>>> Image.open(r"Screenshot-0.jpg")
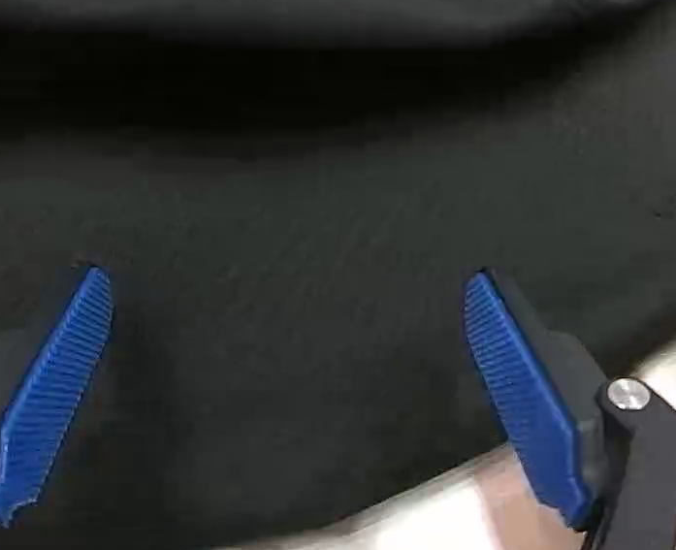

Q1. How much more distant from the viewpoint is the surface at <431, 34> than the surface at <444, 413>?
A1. Relative to the camera, the surface at <431, 34> is deeper than the surface at <444, 413> by 2.7 centimeters.

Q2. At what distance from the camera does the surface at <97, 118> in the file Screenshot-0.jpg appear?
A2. Judging by eye, the surface at <97, 118> in the file Screenshot-0.jpg is 16.1 centimeters from the camera.

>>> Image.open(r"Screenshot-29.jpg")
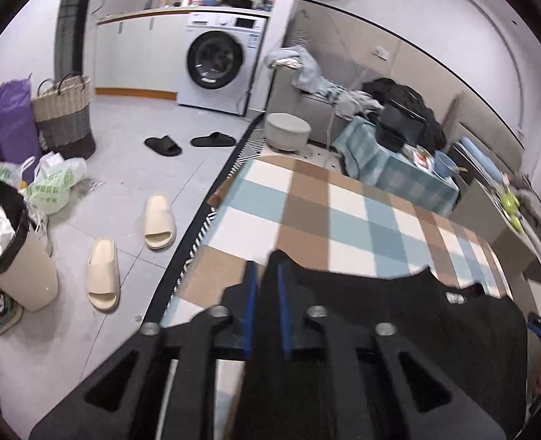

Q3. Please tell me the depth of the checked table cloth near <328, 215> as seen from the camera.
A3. The checked table cloth near <328, 215> lies at roughly 32.8 centimeters from the camera.

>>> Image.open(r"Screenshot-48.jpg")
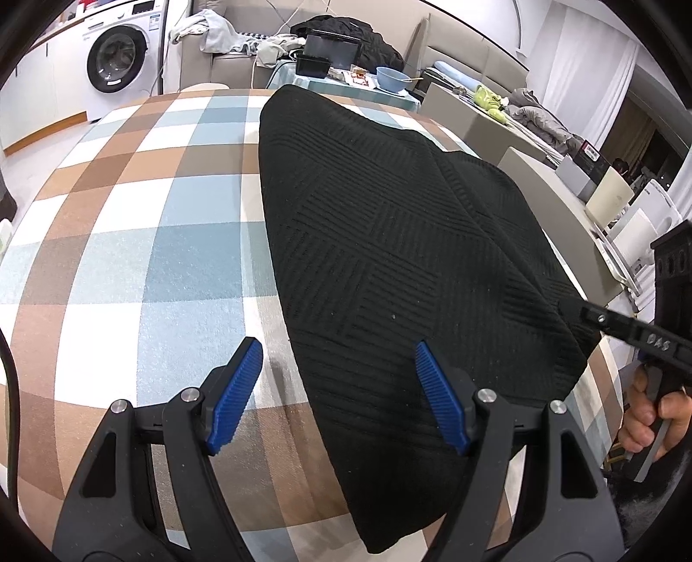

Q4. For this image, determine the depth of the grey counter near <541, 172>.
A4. Relative to the camera, the grey counter near <541, 172> sits at a depth of 45.9 centimeters.

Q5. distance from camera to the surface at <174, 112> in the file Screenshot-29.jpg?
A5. The camera sees the surface at <174, 112> in the file Screenshot-29.jpg at a depth of 211.6 centimeters.

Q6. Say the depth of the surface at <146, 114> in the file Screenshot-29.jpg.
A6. The camera sees the surface at <146, 114> in the file Screenshot-29.jpg at a depth of 196.3 centimeters.

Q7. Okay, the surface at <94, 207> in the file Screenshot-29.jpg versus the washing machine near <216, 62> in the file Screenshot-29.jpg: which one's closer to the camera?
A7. Between the surface at <94, 207> in the file Screenshot-29.jpg and the washing machine near <216, 62> in the file Screenshot-29.jpg, the one more in the foreground is the surface at <94, 207> in the file Screenshot-29.jpg.

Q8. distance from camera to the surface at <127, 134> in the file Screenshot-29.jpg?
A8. Measured from the camera, the surface at <127, 134> in the file Screenshot-29.jpg is 161.8 centimeters away.

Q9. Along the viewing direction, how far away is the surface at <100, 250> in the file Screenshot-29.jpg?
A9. Looking through the camera, the surface at <100, 250> in the file Screenshot-29.jpg is about 79.3 centimeters away.

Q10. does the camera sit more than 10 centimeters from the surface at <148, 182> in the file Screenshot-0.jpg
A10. Yes.

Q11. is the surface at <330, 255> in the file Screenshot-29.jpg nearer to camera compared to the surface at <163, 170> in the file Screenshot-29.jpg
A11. Yes.

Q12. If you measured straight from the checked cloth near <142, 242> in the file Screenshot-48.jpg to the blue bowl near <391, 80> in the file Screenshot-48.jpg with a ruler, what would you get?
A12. The direct distance between the checked cloth near <142, 242> in the file Screenshot-48.jpg and the blue bowl near <391, 80> in the file Screenshot-48.jpg works out to 156.5 centimeters.

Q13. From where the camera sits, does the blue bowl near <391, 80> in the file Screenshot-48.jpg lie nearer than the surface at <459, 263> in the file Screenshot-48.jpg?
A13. No.

